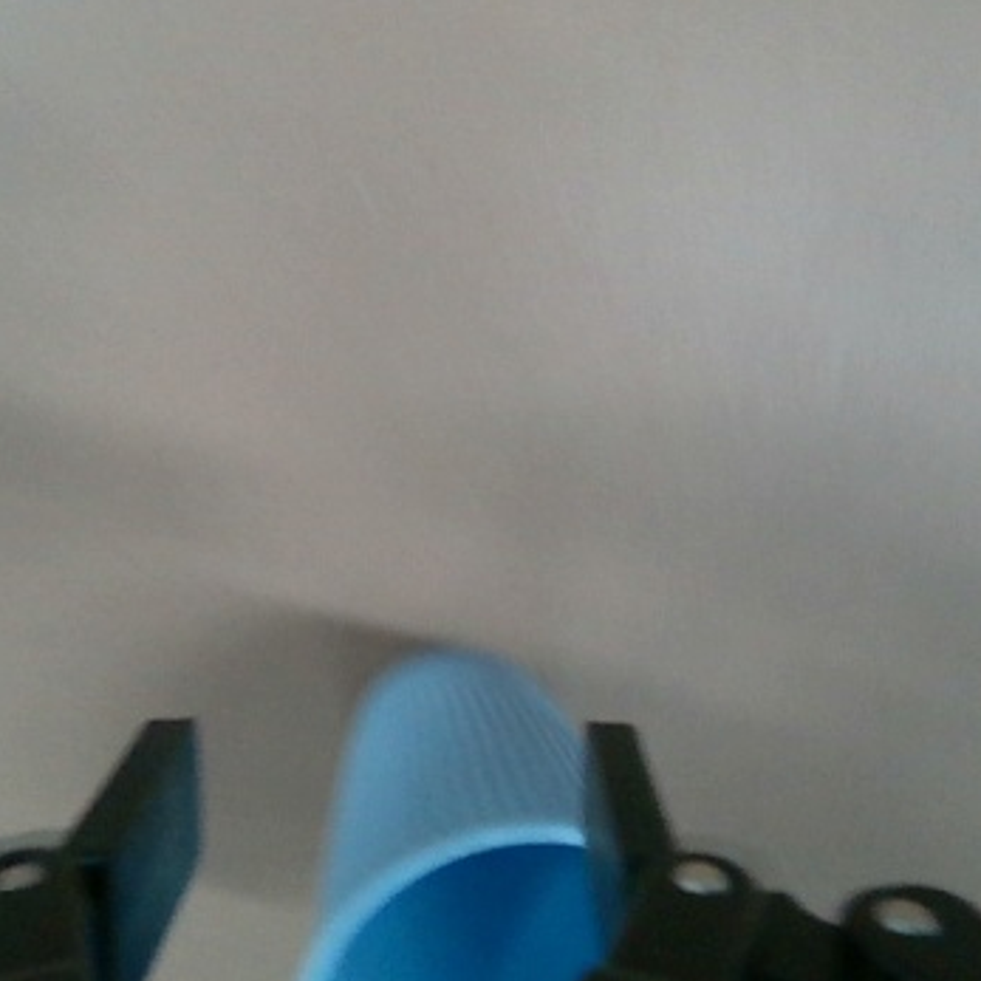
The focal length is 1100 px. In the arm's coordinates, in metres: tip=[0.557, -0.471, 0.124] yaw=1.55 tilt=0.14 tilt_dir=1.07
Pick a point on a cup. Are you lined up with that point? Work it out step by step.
Cup: pixel (385, 965)
Spot straight below the gripper: (357, 569)
Offset right in the picture ≈ 0.001 m
Offset up in the picture ≈ -0.060 m
Picture right, in the arm's axes = (cos(yaw), sin(yaw)) = (cos(1.55), sin(1.55)) = (0.021, 1.000)
Picture up, in the arm's axes = (-sin(yaw), cos(yaw)) = (-1.000, 0.021)
Move = offset right × picture right + offset up × picture up = 0.001 × (0.021, 1.000) + (-0.060) × (-1.000, 0.021) = (0.060, 0.000) m
New position = tip + move = (0.557, -0.471) + (0.060, 0.000) = (0.617, -0.471) m
Distance to move = √(0.060² + 0.000²) = 0.060 m
Lined up (within 0.02 m)? 0.060 ≥ 0.02, so no
